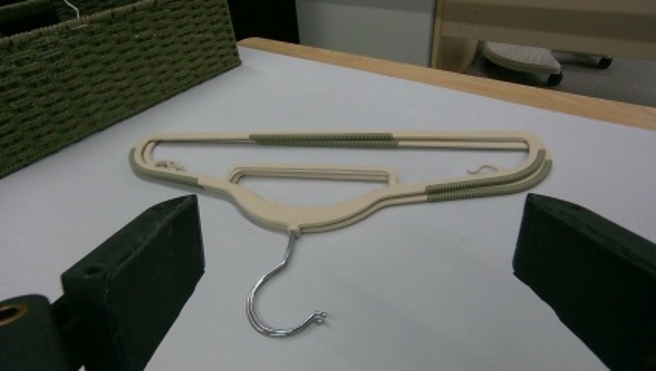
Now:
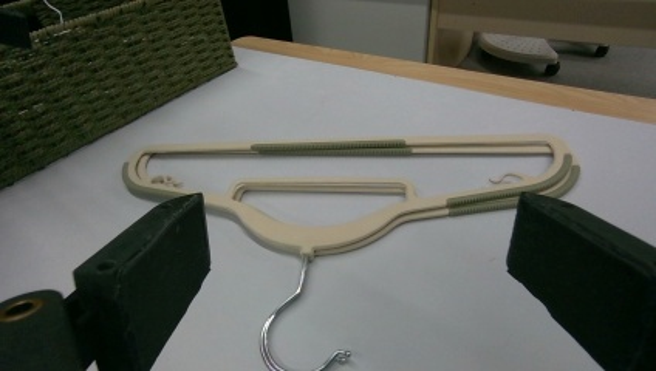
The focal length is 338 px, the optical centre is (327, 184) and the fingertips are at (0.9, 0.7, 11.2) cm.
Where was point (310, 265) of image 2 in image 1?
[296, 241]
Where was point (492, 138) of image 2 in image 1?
[473, 133]
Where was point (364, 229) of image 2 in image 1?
[348, 210]
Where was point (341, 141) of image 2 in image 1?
[332, 133]
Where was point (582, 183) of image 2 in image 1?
[553, 175]
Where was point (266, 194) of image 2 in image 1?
[261, 178]
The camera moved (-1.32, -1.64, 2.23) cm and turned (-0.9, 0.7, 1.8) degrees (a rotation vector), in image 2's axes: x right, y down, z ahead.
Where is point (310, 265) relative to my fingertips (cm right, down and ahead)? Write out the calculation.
Match in image 1: (296, 241)
Lens distortion: small
Without the rotation = (296, 241) rotated by (0.9, -0.7, -1.8) degrees = (294, 237)
Shift in y = 237 - 265 = -28 px
Pixels from centre = 237 - 184 = 53 px
Depth = (focal length * move down - pixels from centre * move ahead) / shift = (338 * (-1.64) - 53 * 2.23) / (-28) = (-554.32 - 118.19) / (-28) = -672.51 / (-28) = 24.0 cm
Right of the camera = (x - centre x) * depth / focal length = (310 - 327) * 24.0 / 338 = -1.2 cm
Down from the camera = (y - centre y) * depth / focal length = (265 - 184) * 24.0 / 338 = 5.8 cm
Offset = (right, down, depth) - fingertips = (-1.2, 5.8, 24.0) - (0.9, 0.7, 11.2) = (-2.1, 5.1, 12.8) cm
If I closed now, would that point be between the fingertips? no
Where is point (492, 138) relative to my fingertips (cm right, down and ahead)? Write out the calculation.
Match in image 1: (473, 133)
Lens distortion: small
Without the rotation = (473, 133) rotated by (0.9, -0.7, -1.8) degrees = (467, 123)
Shift in x = 467 - 492 = -25 px
Pixels from centre = 467 - 327 = 140 px
Depth = (focal length * move right - pixels from centre * move ahead) / shift = (338 * (-1.32) - 140 * 2.23) / (-25) = (-446.16 - 312.2) / (-25) = -758.36 / (-25) = 30.3 cm
Right of the camera = (x - centre x) * depth / focal length = (492 - 327) * 30.3 / 338 = 14.8 cm
Down from the camera = (y - centre y) * depth / focal length = (138 - 184) * 30.3 / 338 = -4.1 cm
Offset = (right, down, depth) - fingertips = (14.8, -4.1, 30.3) - (0.9, 0.7, 11.2) = (13.9, -4.8, 19.1) cm
If I closed now, would that point be between the fingertips? no
